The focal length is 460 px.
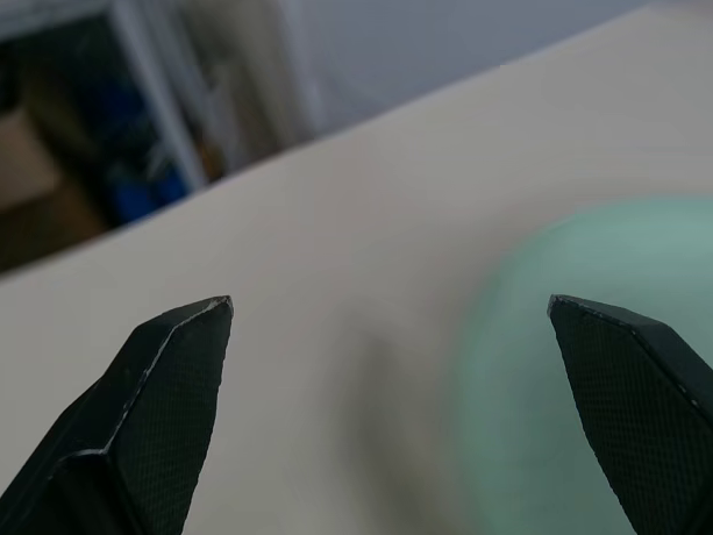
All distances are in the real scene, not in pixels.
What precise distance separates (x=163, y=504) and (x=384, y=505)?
0.091 m

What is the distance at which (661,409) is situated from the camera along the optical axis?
66 mm

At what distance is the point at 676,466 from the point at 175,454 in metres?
0.072

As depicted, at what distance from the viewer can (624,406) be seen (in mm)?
75

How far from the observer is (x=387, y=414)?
16.0 centimetres

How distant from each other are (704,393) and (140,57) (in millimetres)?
1061

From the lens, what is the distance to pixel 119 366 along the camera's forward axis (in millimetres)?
67

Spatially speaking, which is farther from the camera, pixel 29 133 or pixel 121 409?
pixel 29 133

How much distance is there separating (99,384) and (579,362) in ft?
0.278

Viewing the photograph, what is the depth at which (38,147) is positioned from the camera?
0.896 metres

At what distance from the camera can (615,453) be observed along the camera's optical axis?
0.077 m

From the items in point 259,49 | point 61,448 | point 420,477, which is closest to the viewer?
point 61,448

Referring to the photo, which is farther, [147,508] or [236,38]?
[236,38]

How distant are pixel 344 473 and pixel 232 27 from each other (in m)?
0.900

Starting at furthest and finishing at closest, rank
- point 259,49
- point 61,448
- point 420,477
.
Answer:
point 259,49, point 420,477, point 61,448

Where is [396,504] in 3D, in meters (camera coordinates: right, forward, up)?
(0.012, 0.139, -0.073)

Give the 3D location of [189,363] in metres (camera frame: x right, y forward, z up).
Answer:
(-0.028, 0.075, -0.016)

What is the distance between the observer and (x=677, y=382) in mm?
64

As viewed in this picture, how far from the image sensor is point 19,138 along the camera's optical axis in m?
0.873

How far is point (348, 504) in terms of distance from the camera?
5.43 inches

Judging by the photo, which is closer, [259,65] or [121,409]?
[121,409]

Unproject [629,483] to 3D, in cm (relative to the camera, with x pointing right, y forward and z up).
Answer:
(4.4, 7.3, -3.5)

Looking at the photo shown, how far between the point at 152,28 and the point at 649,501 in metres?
1.083
